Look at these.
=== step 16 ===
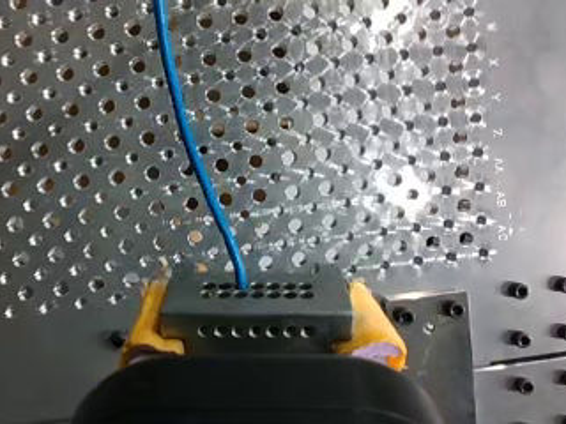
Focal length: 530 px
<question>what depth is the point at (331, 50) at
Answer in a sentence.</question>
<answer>Measured from the camera, the point at (331, 50) is 30.8 centimeters away.</answer>
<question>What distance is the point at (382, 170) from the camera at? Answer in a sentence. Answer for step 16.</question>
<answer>The distance between the lens and the point at (382, 170) is 31.7 centimeters.</answer>
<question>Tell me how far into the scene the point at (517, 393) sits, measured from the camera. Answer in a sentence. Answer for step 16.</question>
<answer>The distance between the lens and the point at (517, 393) is 33.9 centimeters.</answer>
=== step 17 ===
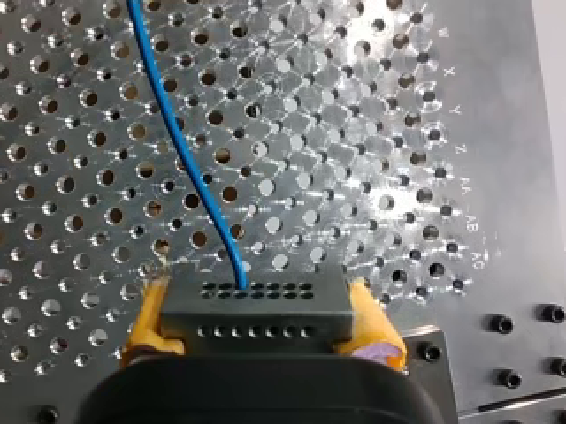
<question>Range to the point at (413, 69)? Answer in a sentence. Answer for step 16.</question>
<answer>As far as I can tell, the point at (413, 69) is 31.4 centimeters from the camera.</answer>
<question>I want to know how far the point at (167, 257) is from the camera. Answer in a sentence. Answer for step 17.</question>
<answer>From the lens, the point at (167, 257) is about 27.0 centimeters away.</answer>
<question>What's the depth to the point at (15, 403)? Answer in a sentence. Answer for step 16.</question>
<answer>Seen from the camera, the point at (15, 403) lies at a depth of 30.2 centimeters.</answer>
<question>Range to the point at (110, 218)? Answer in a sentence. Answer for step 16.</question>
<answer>The distance between the lens and the point at (110, 218) is 30.1 centimeters.</answer>
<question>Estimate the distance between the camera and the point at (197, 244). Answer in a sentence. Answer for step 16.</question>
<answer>As far as I can tell, the point at (197, 244) is 30.8 centimeters from the camera.</answer>
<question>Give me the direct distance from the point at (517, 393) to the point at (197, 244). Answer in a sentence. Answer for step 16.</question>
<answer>In the real scene, the point at (517, 393) and the point at (197, 244) are separated by 21.8 centimeters, point to point.</answer>
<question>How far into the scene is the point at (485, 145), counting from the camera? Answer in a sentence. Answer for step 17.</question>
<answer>Seen from the camera, the point at (485, 145) lies at a depth of 28.8 centimeters.</answer>
